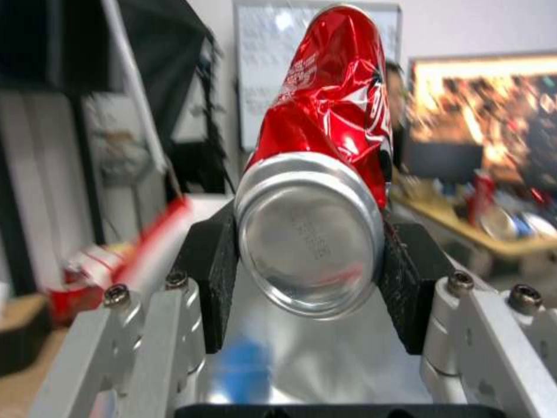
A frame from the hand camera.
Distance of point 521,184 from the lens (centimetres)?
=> It's about 105.1 cm away.
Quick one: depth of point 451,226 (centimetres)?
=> Estimated at 112.0 cm.
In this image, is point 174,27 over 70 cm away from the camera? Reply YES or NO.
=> YES.
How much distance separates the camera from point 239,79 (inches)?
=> The camera is 88.4 in from point 239,79.
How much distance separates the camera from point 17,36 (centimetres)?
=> Looks like 66.5 cm.
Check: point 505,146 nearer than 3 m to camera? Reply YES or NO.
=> YES.
